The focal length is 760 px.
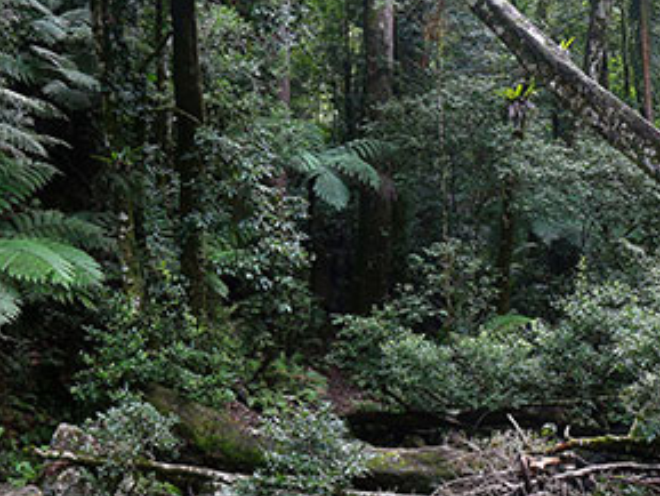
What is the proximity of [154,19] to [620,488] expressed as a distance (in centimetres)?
792

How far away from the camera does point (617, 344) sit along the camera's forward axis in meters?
5.64

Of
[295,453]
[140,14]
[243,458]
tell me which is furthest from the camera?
[140,14]

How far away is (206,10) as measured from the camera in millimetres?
7845

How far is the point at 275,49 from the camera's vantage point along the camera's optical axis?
827 cm

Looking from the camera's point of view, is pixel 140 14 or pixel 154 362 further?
pixel 140 14

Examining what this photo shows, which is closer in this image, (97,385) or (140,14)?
(97,385)

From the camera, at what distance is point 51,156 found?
9.73 metres

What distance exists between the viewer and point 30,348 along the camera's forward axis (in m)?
7.51

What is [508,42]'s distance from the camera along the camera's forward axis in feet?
16.8

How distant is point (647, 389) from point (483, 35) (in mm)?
8742

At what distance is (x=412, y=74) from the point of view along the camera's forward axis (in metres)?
13.0

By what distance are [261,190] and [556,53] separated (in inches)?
129

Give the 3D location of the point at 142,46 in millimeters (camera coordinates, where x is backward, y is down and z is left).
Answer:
(-9102, -2370, 2170)

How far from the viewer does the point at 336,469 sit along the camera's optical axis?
5018 mm

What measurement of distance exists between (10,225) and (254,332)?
3.18 metres

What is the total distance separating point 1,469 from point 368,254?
643 cm

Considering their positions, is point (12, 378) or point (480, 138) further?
point (480, 138)

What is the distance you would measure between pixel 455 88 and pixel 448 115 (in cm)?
40

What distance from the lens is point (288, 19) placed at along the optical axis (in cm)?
703

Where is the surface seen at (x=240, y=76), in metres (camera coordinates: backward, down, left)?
(-8.24, -1.85, 0.94)

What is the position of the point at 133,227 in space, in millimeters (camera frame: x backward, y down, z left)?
(-7723, -213, 1908)

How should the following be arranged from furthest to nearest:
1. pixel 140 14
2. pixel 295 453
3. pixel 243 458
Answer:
pixel 140 14 > pixel 243 458 > pixel 295 453
